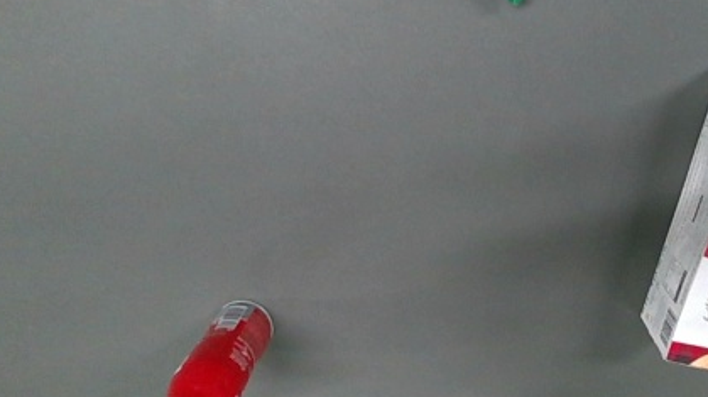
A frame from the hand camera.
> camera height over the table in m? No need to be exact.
The camera is at 0.54 m.
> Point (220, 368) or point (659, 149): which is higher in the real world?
Point (220, 368) is higher.
